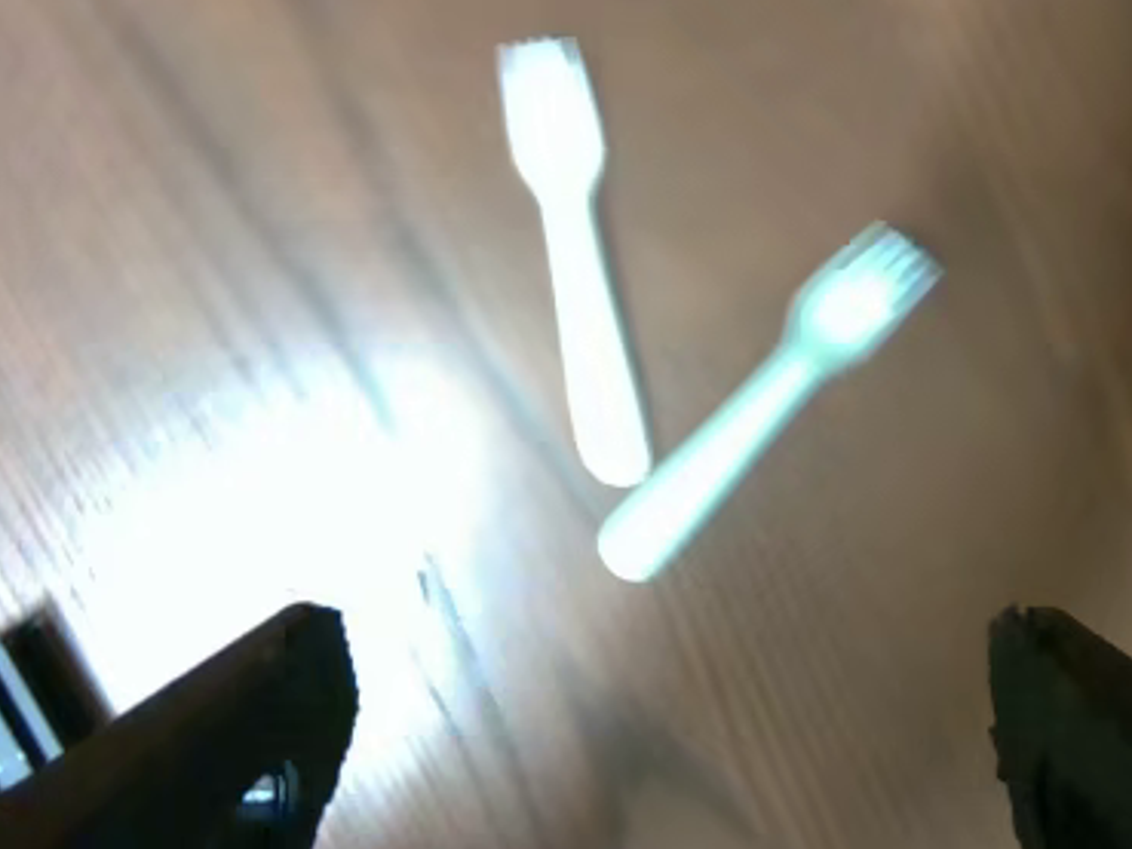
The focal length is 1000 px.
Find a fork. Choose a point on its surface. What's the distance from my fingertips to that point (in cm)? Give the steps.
Where the fingertips would meet: pixel (651, 661), depth ≈ 9.5 cm
Fork: pixel (854, 301), depth ≈ 36.7 cm
Forward = object depth − fingertip depth = 36.7 − 9.5 = 27.2 cm
Right of the fingertips ≈ 7.2 cm
Down from the fingertips ≈ -3.6 cm
Total distance = √(forward² + right² + down²) = √(27.2² + 7.2² + (-3.6)²) = 28.4 cm
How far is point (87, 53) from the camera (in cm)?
36.8
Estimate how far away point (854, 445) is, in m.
0.37
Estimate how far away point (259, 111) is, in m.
0.37
